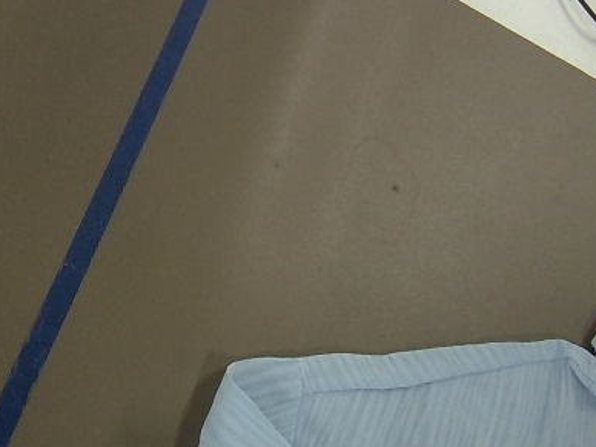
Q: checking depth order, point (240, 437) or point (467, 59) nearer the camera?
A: Point (240, 437)
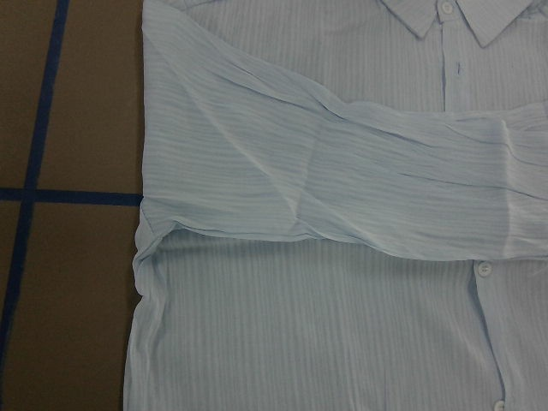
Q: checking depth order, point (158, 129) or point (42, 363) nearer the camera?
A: Point (42, 363)
